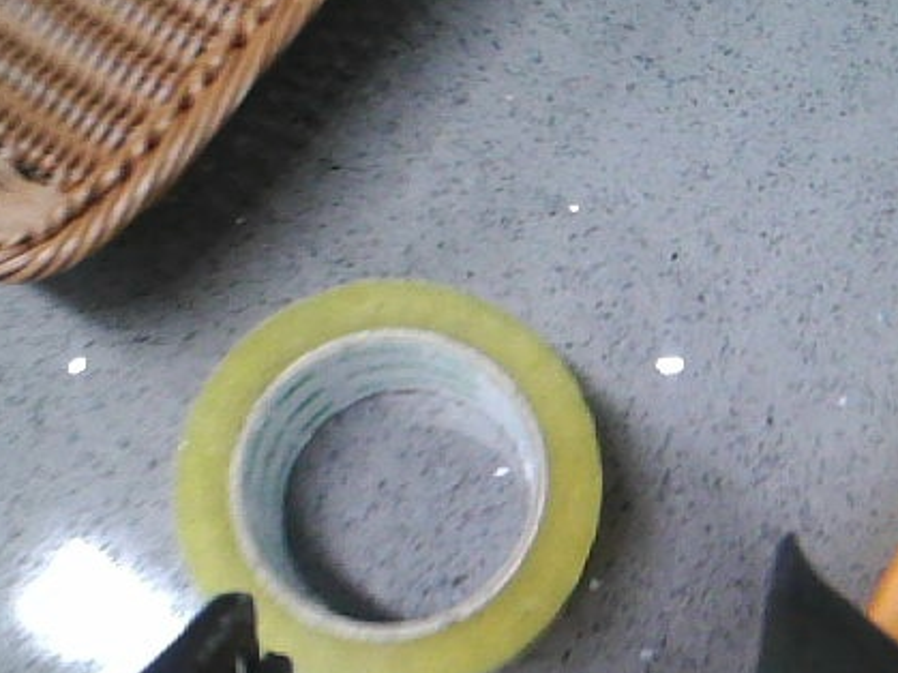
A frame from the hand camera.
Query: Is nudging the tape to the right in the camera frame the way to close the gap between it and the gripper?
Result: Yes.
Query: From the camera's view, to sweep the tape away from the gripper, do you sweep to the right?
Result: No.
